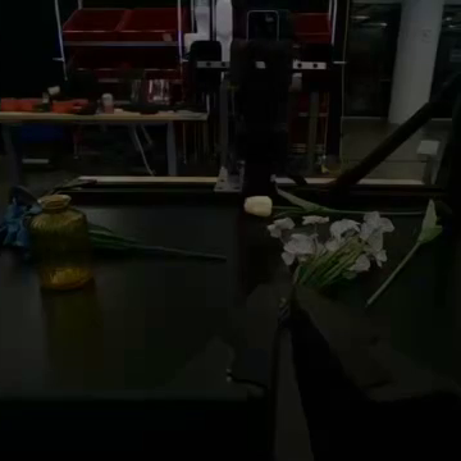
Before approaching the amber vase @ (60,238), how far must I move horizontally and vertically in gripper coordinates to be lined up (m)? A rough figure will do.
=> Shift 0.21 metres left and 0.10 metres down.
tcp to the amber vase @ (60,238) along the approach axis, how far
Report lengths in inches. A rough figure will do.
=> Close to 12 inches.
